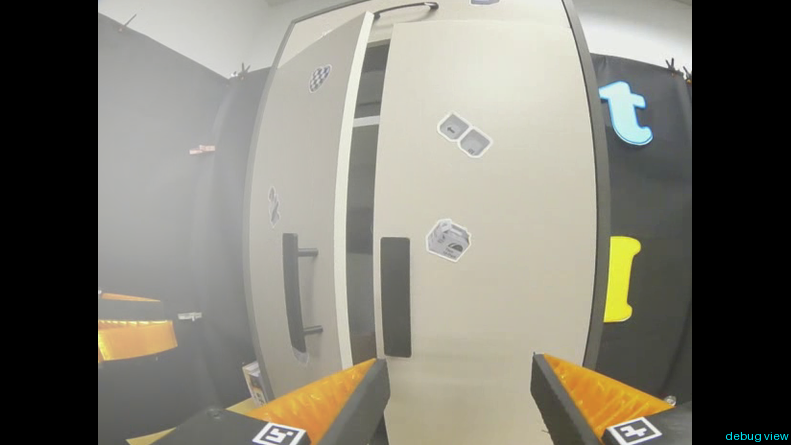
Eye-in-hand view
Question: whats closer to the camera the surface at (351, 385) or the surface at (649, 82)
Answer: surface at (351, 385)

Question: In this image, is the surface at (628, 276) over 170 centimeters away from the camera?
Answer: no

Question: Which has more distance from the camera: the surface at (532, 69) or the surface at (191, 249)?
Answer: surface at (191, 249)

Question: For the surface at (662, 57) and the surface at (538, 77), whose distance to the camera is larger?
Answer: surface at (662, 57)

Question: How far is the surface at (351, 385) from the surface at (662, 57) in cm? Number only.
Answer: 158.3

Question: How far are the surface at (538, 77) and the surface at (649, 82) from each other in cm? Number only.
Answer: 99.0

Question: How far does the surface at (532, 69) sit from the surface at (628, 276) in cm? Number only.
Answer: 90.0

